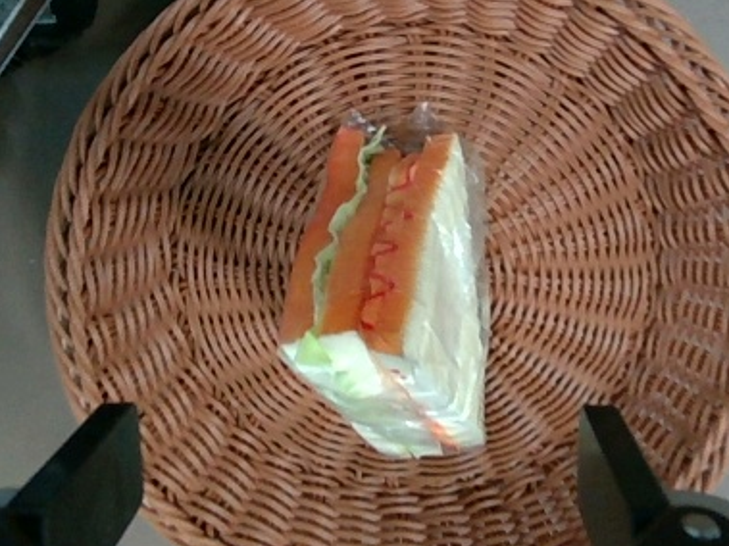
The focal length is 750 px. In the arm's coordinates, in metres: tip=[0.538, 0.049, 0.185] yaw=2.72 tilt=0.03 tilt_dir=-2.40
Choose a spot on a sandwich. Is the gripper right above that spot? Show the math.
Sandwich: at (387, 295)
Going straight down, the gripper lands at: (374, 341)
Offset right in the image ≈ 0.004 m
Offset up in the image ≈ 0.009 m
Image right, in the arm's axes = (cos(yaw), sin(yaw)) = (cos(2.72), sin(2.72)) = (-0.912, 0.409)
Image up, in the arm's axes = (-sin(yaw), cos(yaw)) = (-0.409, -0.912)
Move = offset right × image right + offset up × image up = 0.004 × (-0.912, 0.409) + 0.009 × (-0.409, -0.912) = (-0.007, -0.007) m
Target = tip + move = (0.538, 0.049) + (-0.007, -0.007) = (0.531, 0.042) m
Length of the move = √((-0.007)² + (-0.007)²) = 0.010 m
Lined up (within 0.02 m)? 0.010 < 0.02, so yes
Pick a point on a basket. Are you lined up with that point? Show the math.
Basket: at (645, 114)
Going straight down, the gripper lands at: (374, 341)
Offset right in the image ≈ 0.109 m
Offset up in the image ≈ 0.059 m
Image right, in the arm's axes = (cos(yaw), sin(yaw)) = (cos(2.72), sin(2.72)) = (-0.912, 0.409)
Image up, in the arm's axes = (-sin(yaw), cos(yaw)) = (-0.409, -0.912)
Move = offset right × image right + offset up × image up = 0.109 × (-0.912, 0.409) + 0.059 × (-0.409, -0.912) = (-0.124, -0.009) m
Target = tip + move = (0.538, 0.049) + (-0.124, -0.009) = (0.414, 0.040) m
Length of the move = √((-0.124)² + (-0.009)²) = 0.124 m
Lined up (within 0.02 m)? 0.124 ≥ 0.02, so no
